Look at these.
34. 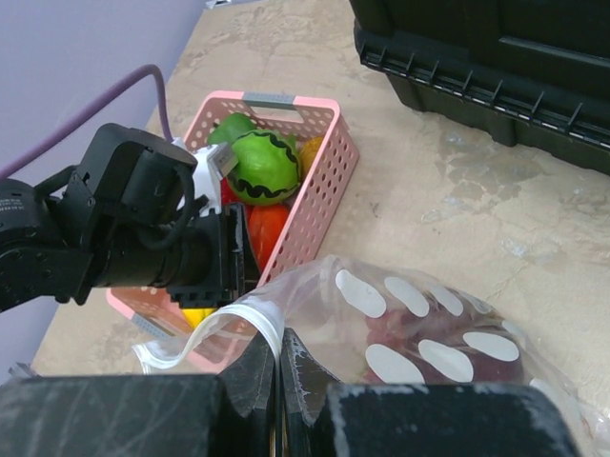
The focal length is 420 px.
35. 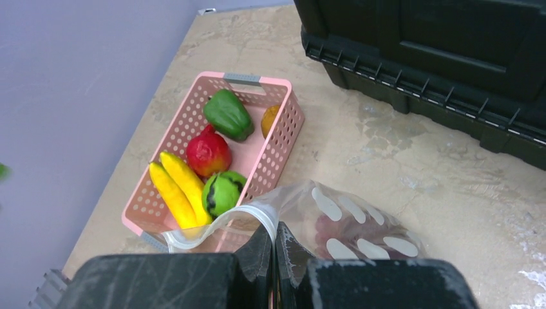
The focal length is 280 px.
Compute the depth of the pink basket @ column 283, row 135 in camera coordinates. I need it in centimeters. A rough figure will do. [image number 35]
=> 42
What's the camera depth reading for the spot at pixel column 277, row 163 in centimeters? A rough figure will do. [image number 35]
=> 43
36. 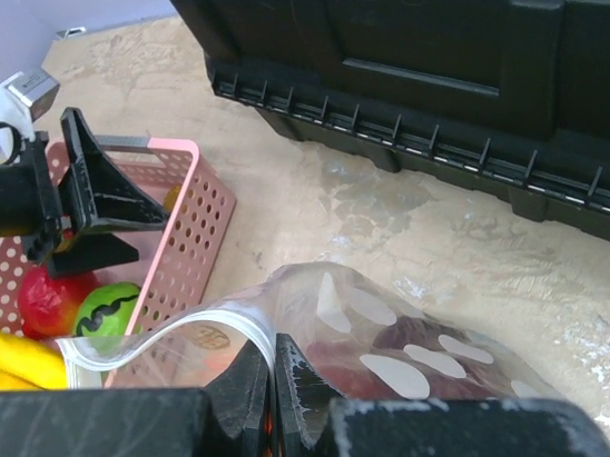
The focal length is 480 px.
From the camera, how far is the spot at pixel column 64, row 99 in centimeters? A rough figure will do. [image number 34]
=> 63
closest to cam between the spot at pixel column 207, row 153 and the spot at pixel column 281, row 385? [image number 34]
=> spot at pixel column 281, row 385
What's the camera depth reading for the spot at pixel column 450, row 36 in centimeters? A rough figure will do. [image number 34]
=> 32
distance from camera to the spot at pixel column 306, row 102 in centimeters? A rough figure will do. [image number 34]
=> 44
